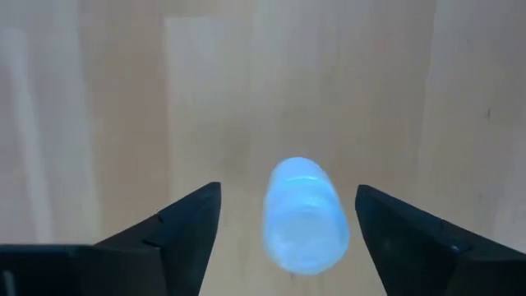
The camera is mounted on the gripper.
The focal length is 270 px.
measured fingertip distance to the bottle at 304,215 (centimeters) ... 2
